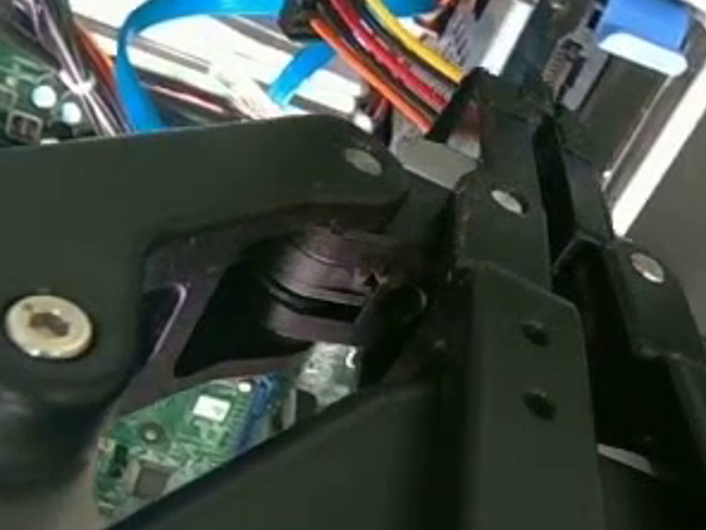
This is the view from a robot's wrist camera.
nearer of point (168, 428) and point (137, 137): point (137, 137)
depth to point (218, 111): 0.29 meters
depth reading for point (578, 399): 0.08 meters
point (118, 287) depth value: 0.08 meters
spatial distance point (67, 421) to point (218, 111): 0.23 meters
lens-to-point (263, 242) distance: 0.11 meters
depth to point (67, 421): 0.07 meters
